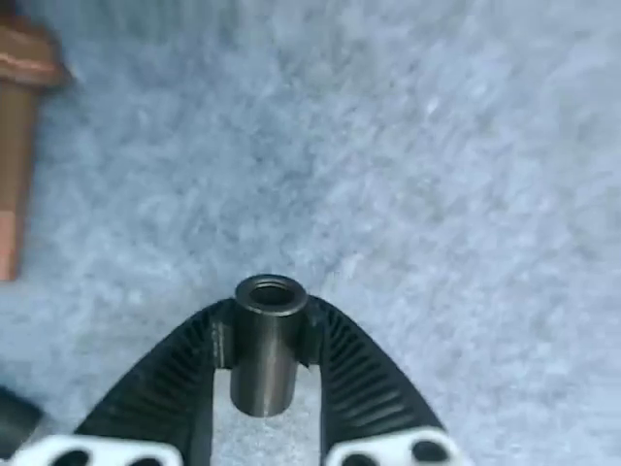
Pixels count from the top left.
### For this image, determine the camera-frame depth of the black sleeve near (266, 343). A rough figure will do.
0.11 m

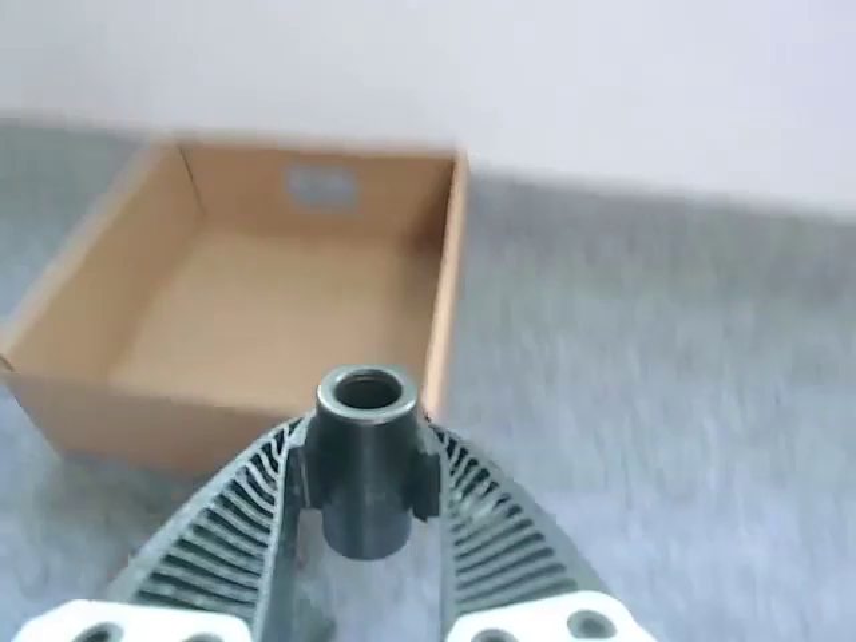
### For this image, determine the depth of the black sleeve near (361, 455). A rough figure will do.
0.10 m

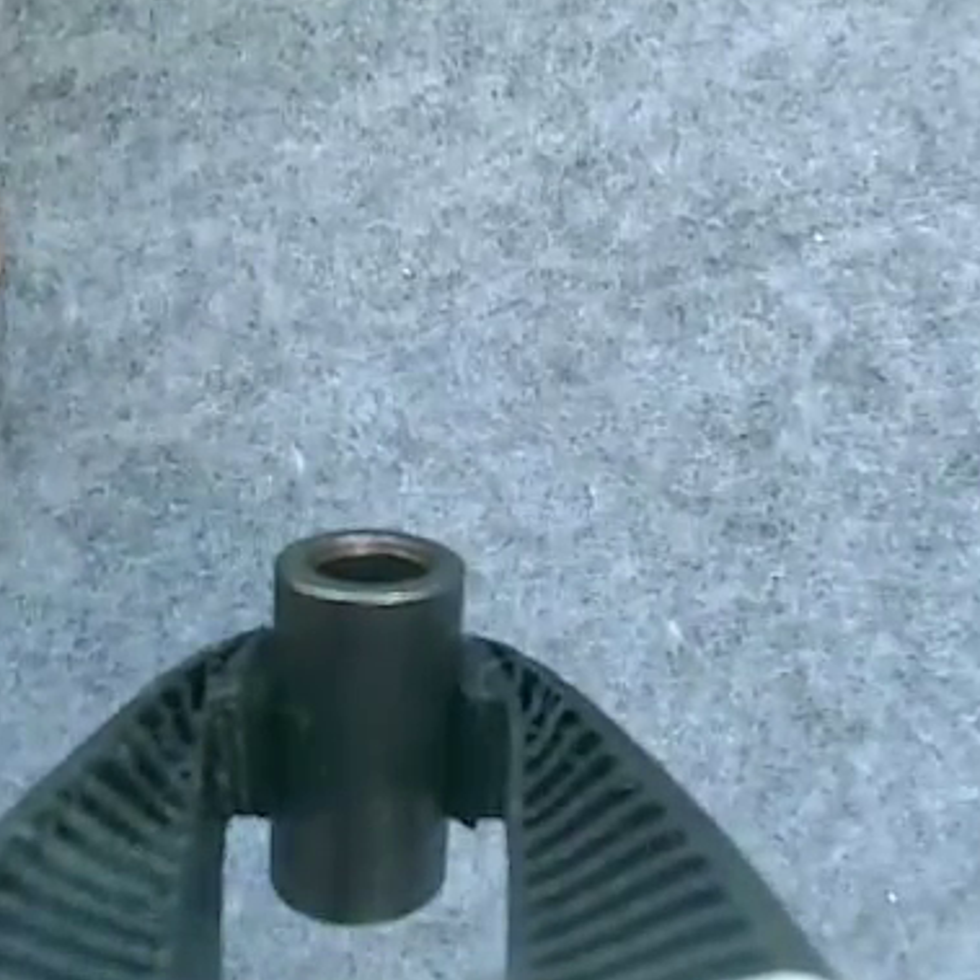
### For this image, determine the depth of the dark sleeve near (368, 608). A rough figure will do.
0.11 m

